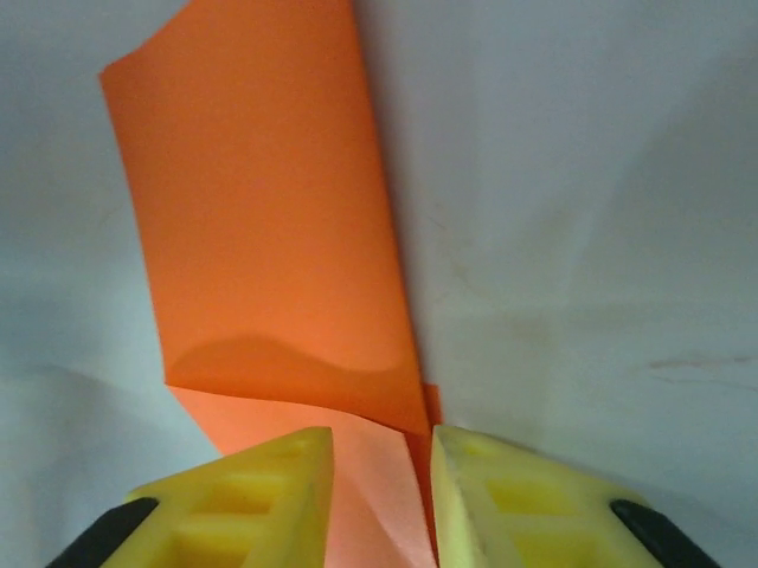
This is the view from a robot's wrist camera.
### Estimate how far the sheet @ x=261, y=213 sits to the left or right of the gripper tips.
[A] right 0.032m
[B] left 0.032m
[B]

### By how much should the gripper move forward to bring its tips level with the sheet @ x=261, y=213?
[A] 0.047m
[B] 0.096m
[A]

### Point the gripper at the sheet @ x=261, y=213: going by the camera picture, up or down?
[A] up
[B] down
[A]

